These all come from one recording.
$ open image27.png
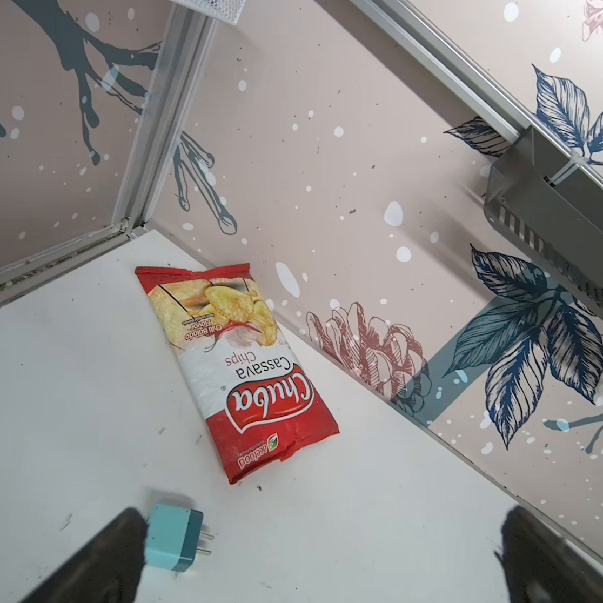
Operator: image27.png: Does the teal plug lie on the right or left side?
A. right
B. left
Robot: B.
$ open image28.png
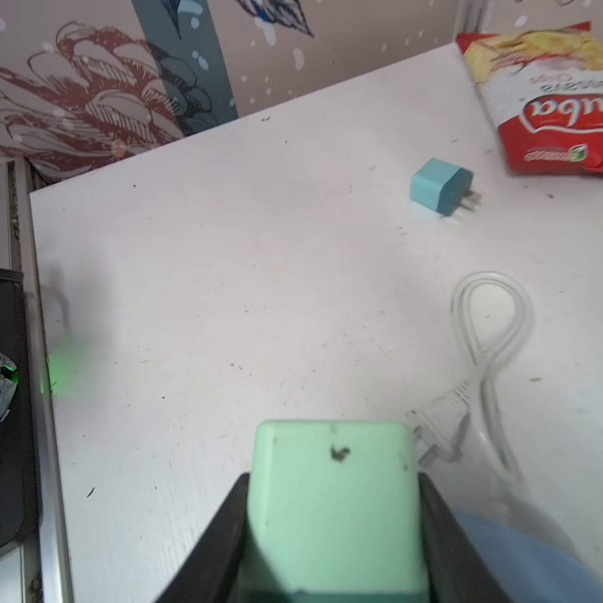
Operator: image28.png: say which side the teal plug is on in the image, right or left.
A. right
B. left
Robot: A.
